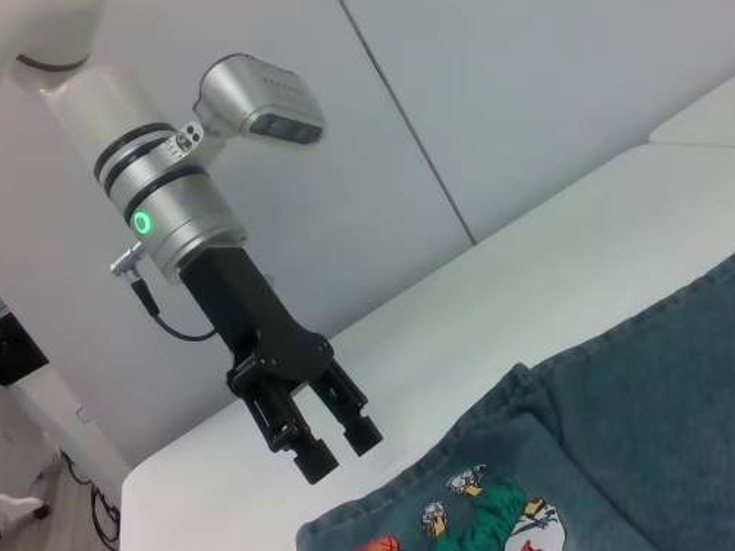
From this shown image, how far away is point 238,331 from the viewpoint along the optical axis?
1.662 feet

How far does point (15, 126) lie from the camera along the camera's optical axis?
0.763 m

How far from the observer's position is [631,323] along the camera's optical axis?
573 mm

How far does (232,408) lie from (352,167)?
25.3cm

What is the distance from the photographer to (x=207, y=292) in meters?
0.514

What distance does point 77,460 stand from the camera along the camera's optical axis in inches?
60.81

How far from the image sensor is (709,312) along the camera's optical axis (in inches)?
21.06

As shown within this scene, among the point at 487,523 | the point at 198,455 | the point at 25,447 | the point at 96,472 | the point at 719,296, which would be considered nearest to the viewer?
the point at 487,523

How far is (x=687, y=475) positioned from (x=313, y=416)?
0.358 meters

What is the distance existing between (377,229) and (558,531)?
49.5 cm

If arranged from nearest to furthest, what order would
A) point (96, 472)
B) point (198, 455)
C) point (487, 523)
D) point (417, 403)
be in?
point (487, 523), point (417, 403), point (198, 455), point (96, 472)

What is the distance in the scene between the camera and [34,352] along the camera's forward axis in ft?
5.076

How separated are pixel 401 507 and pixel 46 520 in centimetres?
258.3

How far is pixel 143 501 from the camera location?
0.747 meters

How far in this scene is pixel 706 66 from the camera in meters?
0.904

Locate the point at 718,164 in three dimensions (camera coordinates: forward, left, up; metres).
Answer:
(0.733, -0.292, 0.092)

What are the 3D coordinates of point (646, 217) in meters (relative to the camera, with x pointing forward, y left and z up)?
(0.719, -0.228, 0.047)

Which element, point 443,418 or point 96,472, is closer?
point 443,418

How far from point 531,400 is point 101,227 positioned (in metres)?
0.446

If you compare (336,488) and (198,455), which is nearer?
(336,488)

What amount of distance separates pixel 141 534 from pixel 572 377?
0.359 m

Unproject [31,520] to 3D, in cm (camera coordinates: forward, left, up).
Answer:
(291.1, 106.4, -77.9)
